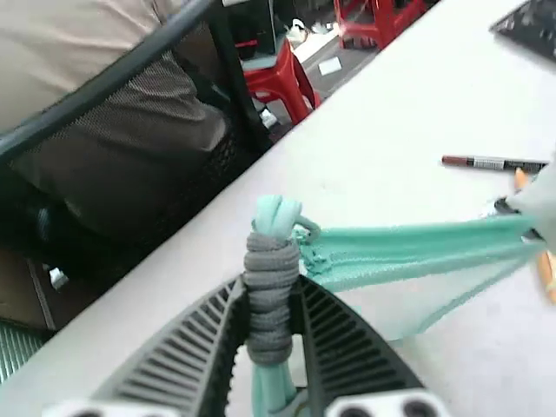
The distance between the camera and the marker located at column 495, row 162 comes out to 41.3 cm.
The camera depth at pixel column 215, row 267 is 50.0 cm.
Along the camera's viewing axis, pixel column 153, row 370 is 8.6 cm out.
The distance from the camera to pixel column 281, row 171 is 55.0 cm.
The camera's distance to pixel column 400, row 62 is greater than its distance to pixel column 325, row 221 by 11.2 cm.
